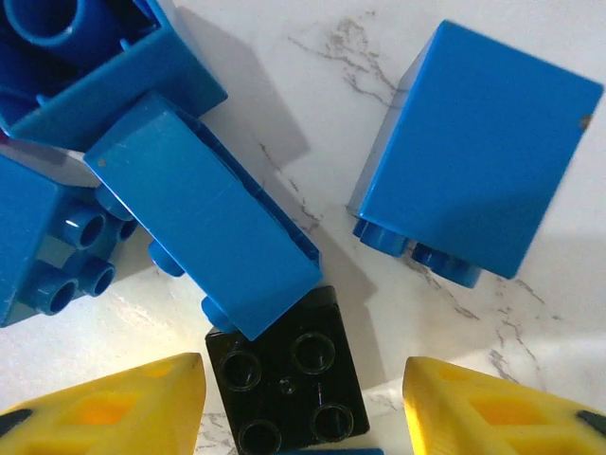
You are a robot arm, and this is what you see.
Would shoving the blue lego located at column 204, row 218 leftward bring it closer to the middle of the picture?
No
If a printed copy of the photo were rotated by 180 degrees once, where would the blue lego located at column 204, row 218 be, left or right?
Right
